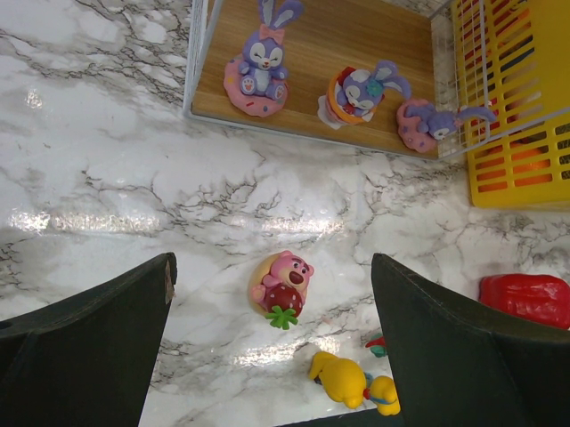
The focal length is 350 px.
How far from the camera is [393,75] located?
0.272 m

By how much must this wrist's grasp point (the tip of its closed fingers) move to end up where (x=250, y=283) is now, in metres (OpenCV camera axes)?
(-0.027, 0.041, 0.168)

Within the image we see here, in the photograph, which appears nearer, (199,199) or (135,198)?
(135,198)

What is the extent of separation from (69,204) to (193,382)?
0.588ft

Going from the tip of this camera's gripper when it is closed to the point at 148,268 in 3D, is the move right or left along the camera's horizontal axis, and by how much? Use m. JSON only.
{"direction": "left", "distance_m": 0.043}

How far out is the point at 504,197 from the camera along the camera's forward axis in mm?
395

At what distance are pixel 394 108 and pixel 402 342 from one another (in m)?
0.347

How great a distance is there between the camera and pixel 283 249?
0.341 meters

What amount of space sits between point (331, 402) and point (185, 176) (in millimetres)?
257

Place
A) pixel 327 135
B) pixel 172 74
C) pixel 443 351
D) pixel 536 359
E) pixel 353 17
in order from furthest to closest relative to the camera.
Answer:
1. pixel 353 17
2. pixel 327 135
3. pixel 172 74
4. pixel 443 351
5. pixel 536 359

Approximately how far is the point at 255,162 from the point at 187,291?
136 mm

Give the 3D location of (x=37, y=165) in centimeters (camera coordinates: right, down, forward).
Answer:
(-19.6, -4.1, 27.1)

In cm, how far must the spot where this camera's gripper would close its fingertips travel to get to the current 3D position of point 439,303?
7.6

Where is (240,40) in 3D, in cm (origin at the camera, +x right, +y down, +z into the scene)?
(-4.5, -17.2, 33.7)

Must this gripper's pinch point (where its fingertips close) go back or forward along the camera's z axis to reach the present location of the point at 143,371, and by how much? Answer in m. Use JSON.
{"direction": "back", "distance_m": 0.032}

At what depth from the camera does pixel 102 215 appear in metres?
0.284

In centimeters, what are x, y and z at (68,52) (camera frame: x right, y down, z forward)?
(-18.5, -13.9, 29.0)

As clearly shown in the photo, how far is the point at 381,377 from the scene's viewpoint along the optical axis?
1.063 ft

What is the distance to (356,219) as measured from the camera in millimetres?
378

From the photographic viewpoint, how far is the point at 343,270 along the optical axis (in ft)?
1.190

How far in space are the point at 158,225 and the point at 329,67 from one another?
0.803ft

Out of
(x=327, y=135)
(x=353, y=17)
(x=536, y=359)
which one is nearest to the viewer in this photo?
(x=536, y=359)

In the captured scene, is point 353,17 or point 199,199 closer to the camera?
point 199,199

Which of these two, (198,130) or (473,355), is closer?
(473,355)

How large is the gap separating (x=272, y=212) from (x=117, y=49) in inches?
7.95

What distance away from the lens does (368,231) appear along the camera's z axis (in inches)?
15.01

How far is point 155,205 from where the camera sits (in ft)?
0.987
